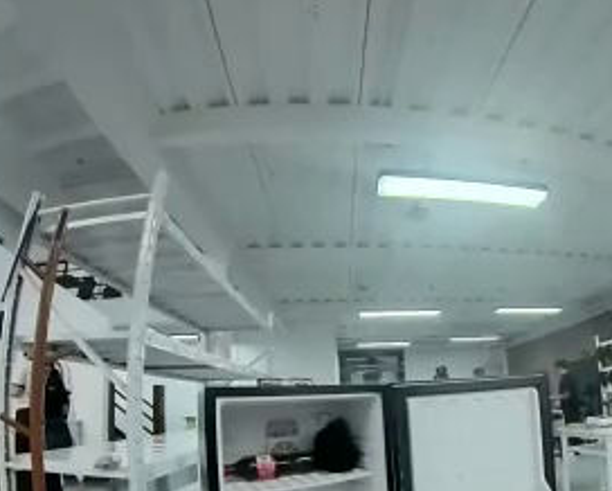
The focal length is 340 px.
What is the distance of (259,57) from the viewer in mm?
1869

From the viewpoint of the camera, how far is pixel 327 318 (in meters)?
4.968

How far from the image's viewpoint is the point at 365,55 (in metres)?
1.782

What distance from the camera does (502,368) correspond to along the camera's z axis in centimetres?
412.7

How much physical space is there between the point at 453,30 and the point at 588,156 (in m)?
1.387

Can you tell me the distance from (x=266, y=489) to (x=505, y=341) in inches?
189.45

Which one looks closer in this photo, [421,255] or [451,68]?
[451,68]

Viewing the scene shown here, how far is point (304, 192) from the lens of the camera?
3.020 m

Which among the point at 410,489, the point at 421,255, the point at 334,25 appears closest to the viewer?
the point at 410,489

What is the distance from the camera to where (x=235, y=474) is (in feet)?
2.267

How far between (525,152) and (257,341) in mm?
4104

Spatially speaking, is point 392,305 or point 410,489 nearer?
point 410,489

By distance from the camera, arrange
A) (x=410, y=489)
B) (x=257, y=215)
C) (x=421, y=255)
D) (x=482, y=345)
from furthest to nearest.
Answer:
(x=482, y=345), (x=421, y=255), (x=257, y=215), (x=410, y=489)

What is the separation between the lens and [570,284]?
3.931 m

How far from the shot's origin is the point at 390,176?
2.120m

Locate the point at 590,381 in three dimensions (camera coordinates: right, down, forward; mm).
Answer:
(3506, 1553, 2999)

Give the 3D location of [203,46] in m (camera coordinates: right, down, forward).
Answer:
(-0.568, -1.057, 1.816)

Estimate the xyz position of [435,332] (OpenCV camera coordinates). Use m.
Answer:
(1.818, 1.198, 4.466)

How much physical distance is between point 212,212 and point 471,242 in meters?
2.676

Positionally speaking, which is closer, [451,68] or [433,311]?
[451,68]

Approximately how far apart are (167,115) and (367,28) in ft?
4.271

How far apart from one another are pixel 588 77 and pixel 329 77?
1.477m

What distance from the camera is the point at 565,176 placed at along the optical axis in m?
2.296
